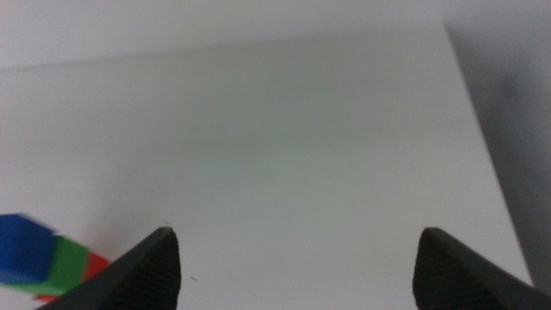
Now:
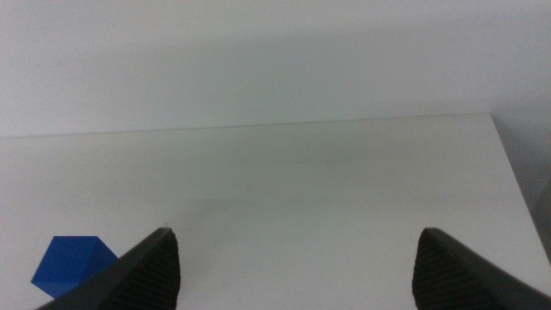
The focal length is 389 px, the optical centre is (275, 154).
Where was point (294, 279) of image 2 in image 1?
[263, 231]
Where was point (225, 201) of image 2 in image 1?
[188, 152]
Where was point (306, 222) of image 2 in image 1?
[274, 171]
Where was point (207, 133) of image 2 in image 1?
[162, 77]
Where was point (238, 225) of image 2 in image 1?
[203, 177]
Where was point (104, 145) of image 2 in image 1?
[48, 94]
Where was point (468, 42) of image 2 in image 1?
out of view
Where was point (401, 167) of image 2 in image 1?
[371, 108]
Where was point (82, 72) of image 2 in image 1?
[10, 12]
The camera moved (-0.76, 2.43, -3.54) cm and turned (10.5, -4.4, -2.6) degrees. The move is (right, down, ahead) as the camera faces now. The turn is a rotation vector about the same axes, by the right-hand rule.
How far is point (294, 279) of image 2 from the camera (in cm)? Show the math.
Match in image 1: (263, 231)
Lens distortion: small
With the camera's turn undone = (263, 231) rotated by (-10.5, 4.4, 2.6) degrees = (288, 309)
Shift in y = 309 - 279 = 30 px
Pixels from centre = 309 - 154 = 155 px
Depth = (focal length * move down - pixels from centre * move ahead) / shift = (389 * 2.43 - 155 * (-3.54)) / 30 = (945.27 - (-548.7)) / 30 = 1493.97 / 30 = 49.8 cm
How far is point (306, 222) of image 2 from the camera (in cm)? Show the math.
Match in image 1: (274, 171)
Lens distortion: small
With the camera's turn undone = (274, 171) rotated by (-10.5, 4.4, 2.6) degrees = (302, 245)
Shift in y = 245 - 222 = 23 px
Pixels from centre = 245 - 154 = 91 px
Depth = (focal length * move down - pixels from centre * move ahead) / shift = (389 * 2.43 - 91 * (-3.54)) / 23 = (945.27 - (-322.14)) / 23 = 1267.41 / 23 = 55.1 cm
